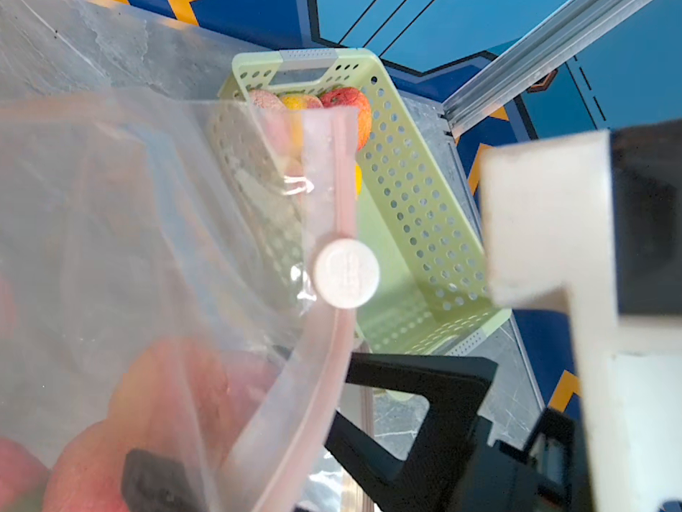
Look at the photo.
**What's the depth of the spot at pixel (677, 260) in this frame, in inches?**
3 in

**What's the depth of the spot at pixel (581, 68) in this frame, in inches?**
29 in

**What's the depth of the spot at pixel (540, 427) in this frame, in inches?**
7 in

